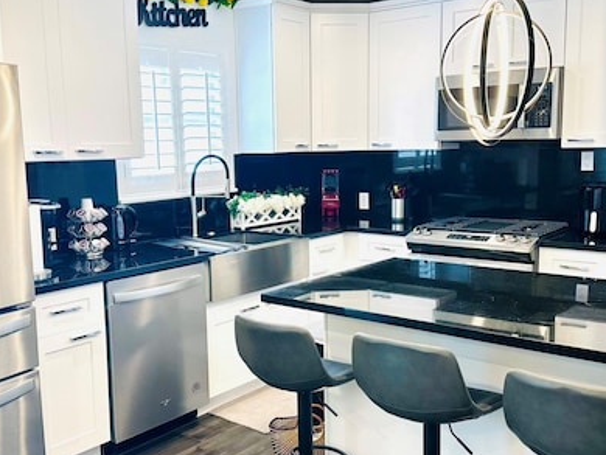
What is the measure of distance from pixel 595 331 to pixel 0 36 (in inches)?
99.9

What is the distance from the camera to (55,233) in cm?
356

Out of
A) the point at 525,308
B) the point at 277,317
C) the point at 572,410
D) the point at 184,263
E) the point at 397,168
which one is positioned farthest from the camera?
the point at 397,168

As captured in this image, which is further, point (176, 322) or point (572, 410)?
point (176, 322)

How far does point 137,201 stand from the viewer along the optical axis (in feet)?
13.4

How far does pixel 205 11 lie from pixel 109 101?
1.28 m

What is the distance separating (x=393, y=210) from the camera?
4953mm

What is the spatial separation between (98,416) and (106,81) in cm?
170

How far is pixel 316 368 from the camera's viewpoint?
2.40 meters

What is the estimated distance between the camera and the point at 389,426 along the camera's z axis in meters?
2.73

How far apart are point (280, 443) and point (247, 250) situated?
1130 mm

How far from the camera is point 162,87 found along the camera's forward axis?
421 centimetres

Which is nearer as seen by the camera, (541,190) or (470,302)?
(470,302)

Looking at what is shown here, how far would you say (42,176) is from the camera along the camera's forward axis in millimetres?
3517

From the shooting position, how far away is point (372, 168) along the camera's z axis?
5215 mm

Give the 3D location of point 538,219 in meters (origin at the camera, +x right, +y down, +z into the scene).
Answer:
(1.59, -0.05, 4.54)

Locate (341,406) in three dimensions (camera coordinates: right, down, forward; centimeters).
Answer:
(16, 76, 285)

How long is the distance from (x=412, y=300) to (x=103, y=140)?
1.88m

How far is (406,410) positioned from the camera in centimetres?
216

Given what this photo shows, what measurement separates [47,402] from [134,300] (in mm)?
607

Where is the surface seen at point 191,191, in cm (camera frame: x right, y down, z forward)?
(-70, -22, 422)

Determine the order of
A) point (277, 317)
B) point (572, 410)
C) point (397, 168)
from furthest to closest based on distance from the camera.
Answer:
point (397, 168) → point (277, 317) → point (572, 410)
